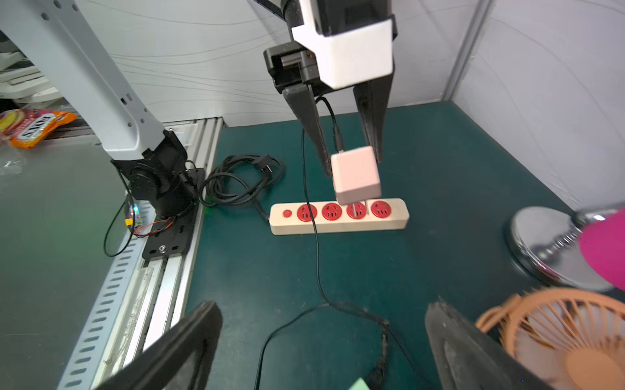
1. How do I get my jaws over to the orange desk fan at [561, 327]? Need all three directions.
I can touch the orange desk fan at [561, 327] with my fingertips by moving 25.3 centimeters right, 13.6 centimeters down and 8.5 centimeters forward.
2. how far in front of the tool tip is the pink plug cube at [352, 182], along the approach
The pink plug cube at [352, 182] lies ahead of the gripper tips, along the gripper axis, by 10.4 centimeters.
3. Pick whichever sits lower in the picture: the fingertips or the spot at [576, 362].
The spot at [576, 362] is lower in the picture.
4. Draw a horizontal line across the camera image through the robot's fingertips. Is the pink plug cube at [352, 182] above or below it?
In the camera image, the pink plug cube at [352, 182] is above the robot's fingertips.
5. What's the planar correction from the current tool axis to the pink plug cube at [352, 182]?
The end effector points straight at the pink plug cube at [352, 182] after shifting 2.6 centimeters right and 1.2 centimeters up.
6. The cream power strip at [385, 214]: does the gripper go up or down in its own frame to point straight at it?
In the gripper's own frame, the vertical direction toward the cream power strip at [385, 214] is down.
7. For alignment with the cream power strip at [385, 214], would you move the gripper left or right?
In this image, the cream power strip at [385, 214] sits on the gripper's right.
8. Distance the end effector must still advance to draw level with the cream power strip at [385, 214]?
The approach depth from the fingertips to the cream power strip at [385, 214] is about 27.7 centimeters.
